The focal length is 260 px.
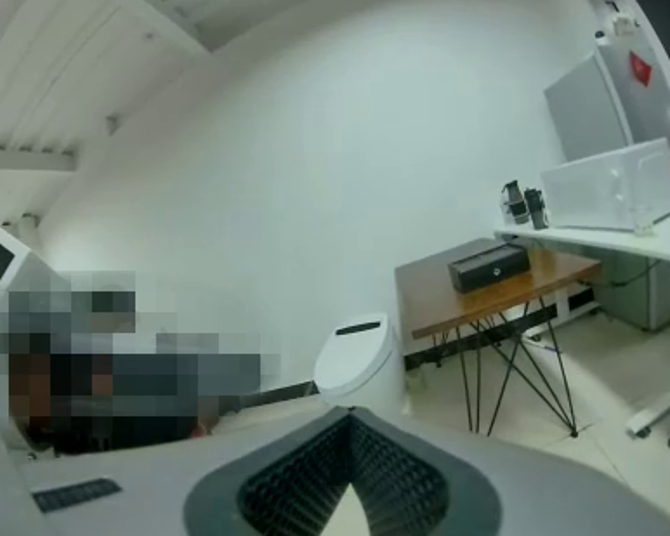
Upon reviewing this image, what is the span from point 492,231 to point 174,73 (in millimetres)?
2599

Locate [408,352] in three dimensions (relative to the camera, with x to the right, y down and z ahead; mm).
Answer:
(496, 573, 1666)

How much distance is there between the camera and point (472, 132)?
4.520 feet

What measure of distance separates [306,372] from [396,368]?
785 mm

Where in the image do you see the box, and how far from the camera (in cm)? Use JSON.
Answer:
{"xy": [488, 268], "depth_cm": 73.8}

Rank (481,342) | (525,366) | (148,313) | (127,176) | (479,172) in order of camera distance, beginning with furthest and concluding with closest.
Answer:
(148,313) → (127,176) → (481,342) → (479,172) → (525,366)

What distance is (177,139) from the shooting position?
68.14 inches

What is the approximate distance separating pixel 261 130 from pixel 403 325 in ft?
5.20

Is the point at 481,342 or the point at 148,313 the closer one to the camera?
the point at 481,342

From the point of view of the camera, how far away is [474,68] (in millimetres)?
1299

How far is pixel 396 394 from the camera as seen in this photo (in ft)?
4.20

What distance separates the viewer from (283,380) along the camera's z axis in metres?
1.90

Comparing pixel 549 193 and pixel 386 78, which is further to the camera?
pixel 386 78

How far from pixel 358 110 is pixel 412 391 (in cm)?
176.3

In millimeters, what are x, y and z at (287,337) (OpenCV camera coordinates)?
(-345, 495, 1822)

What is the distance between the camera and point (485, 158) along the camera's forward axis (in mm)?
1391

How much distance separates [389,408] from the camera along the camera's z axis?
1.23 meters

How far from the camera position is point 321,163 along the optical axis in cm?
157.9
